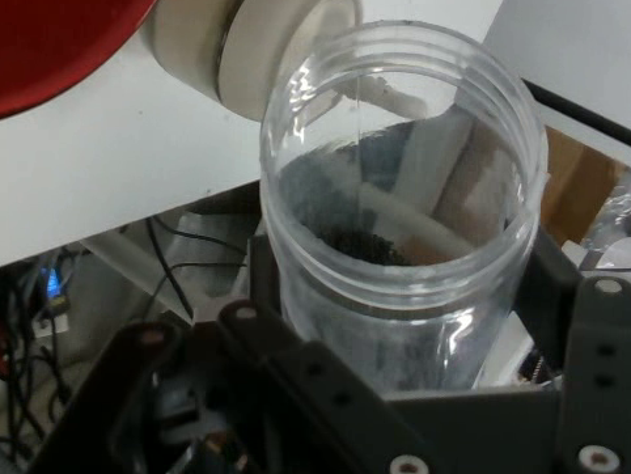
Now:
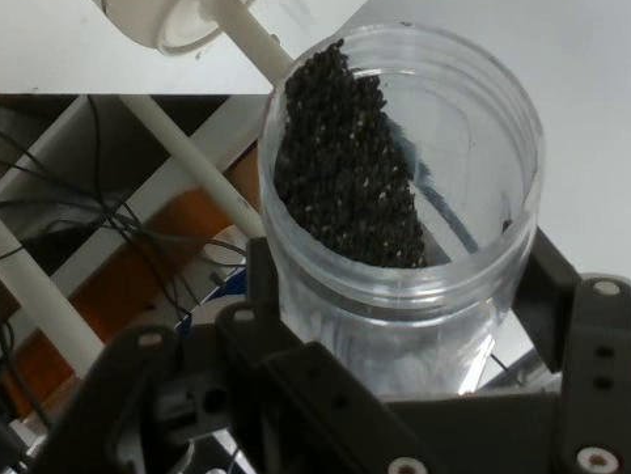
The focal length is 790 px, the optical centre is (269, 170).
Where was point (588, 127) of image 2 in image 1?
out of view
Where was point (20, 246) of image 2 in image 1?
hidden
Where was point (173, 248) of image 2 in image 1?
hidden
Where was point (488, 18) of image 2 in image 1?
out of view
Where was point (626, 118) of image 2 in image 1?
out of view
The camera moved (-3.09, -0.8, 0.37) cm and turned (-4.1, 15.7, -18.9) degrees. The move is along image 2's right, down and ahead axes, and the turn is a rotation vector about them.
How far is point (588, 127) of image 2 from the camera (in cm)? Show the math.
Same point in image 1: out of view, so can't triangulate
Depth by eye ≈ 109.6 cm
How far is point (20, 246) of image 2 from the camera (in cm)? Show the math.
Same point in image 1: hidden, so can't triangulate
Depth by eye ≈ 85.9 cm
